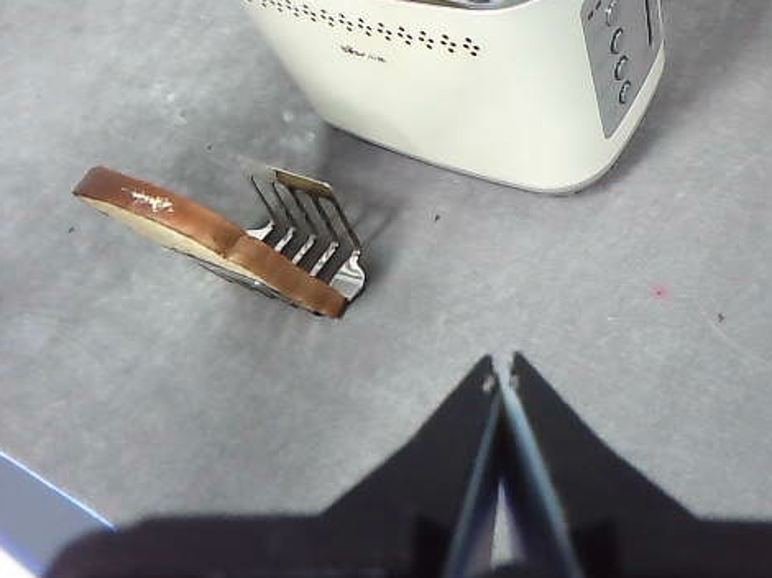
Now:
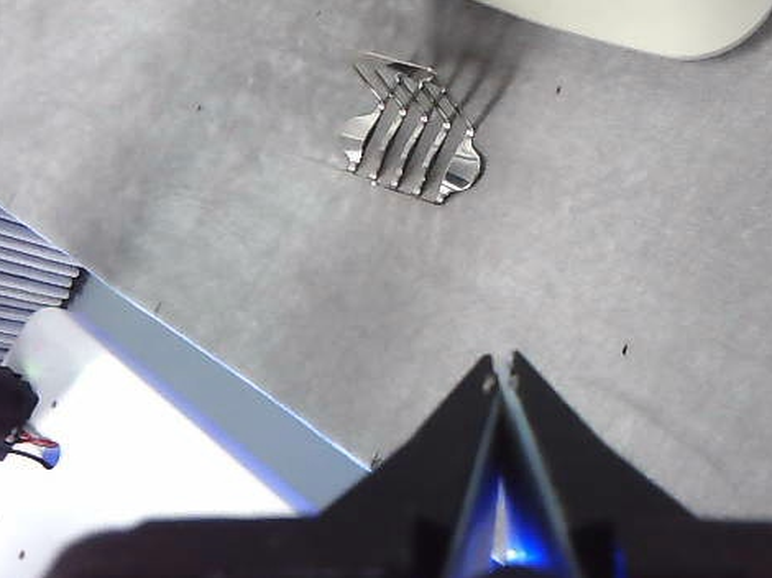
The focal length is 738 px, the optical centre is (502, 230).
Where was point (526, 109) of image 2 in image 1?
[406, 233]
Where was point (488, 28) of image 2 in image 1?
[376, 165]
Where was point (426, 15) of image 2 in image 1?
[316, 152]
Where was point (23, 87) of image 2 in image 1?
out of view
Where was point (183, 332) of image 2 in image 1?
[15, 457]
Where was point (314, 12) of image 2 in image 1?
[206, 146]
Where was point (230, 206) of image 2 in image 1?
[91, 324]
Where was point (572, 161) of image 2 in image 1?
[448, 279]
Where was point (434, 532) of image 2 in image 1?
on the gripper
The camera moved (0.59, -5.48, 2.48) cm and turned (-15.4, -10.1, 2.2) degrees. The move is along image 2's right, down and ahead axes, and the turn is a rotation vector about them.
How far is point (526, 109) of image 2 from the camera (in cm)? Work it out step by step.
Same point in image 1: (406, 233)
Lens distortion: small
With the camera's turn undone = (406, 233) rotated by (15.4, 10.1, -2.2) degrees = (533, 32)
Parallax in y = 32 - 109 = -77 px
Pixels from centre = 32 - 230 = -198 px
Depth = (focal length * move down - pixels from centre * move ahead) / parallax = (738 * (-5.48) - (-198) * 2.48) / (-77) = (-4044.24 - (-491.04)) / (-77) = -3553.2 / (-77) = 46.1 cm
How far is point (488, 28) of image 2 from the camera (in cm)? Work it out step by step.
Same point in image 1: (376, 165)
Lens distortion: small
With the camera's turn undone = (376, 165) rotated by (15.4, 10.1, -2.2) degrees = (498, -40)
Parallax in y = -40 - 28 = -68 px
Pixels from centre = -40 - 230 = -270 px
Depth = (focal length * move down - pixels from centre * move ahead) / parallax = (738 * (-5.48) - (-270) * 2.48) / (-68) = (-4044.24 - (-669.6)) / (-68) = -3374.64 / (-68) = 49.6 cm
